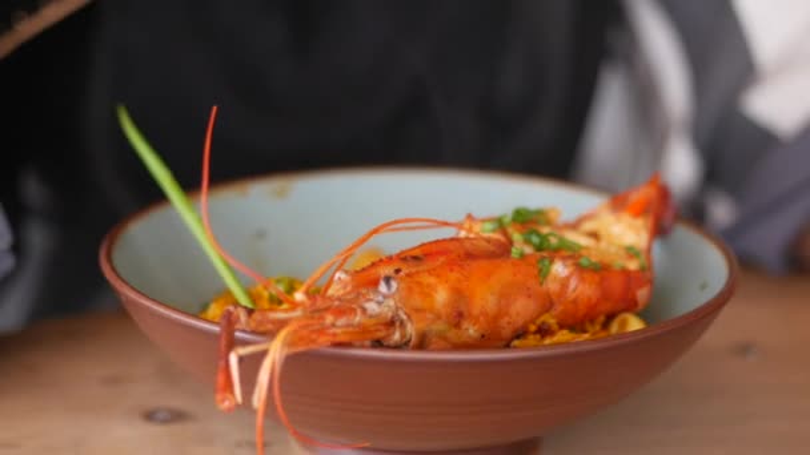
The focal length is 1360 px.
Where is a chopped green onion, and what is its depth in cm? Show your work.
Location: (179, 204)
Endpoints: (117, 108), (251, 307)
Size in pixels = √((251 - 117)² + (307 - 108)²) = 240 px
Real size ≈ 7.3 cm
Depth = focal length · real size / size in pixels = 1360 · 7.3 / 240 = 41.4 cm
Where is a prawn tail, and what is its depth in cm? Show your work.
Location: (649, 204)
Endpoints: (616, 194), (676, 217)
Size in pixels = √((676 - 616)² + (217 - 194)²) = 64 px
Real size ≈ 2.3 cm
Depth = focal length · real size / size in pixels = 1360 · 2.3 / 64 = 48.9 cm
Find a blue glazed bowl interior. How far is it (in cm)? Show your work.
Location: (357, 206)
Endpoints: (123, 233), (725, 260)
Size in pixels = √((725 - 123)² + (260 - 233)²) = 603 px
Real size ≈ 22.5 cm
Depth = focal length · real size / size in pixels = 1360 · 22.5 / 603 = 50.7 cm
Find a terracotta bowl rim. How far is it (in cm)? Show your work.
Location: (397, 353)
Endpoints: (99, 252), (728, 300)
Size in pixels = √((728 - 99)² + (300 - 252)²) = 631 px
Real size ≈ 17.5 cm
Depth = focal length · real size / size in pixels = 1360 · 17.5 / 631 = 37.7 cm
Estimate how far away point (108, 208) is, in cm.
62.7
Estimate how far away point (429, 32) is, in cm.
64.0
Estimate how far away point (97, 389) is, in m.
0.465
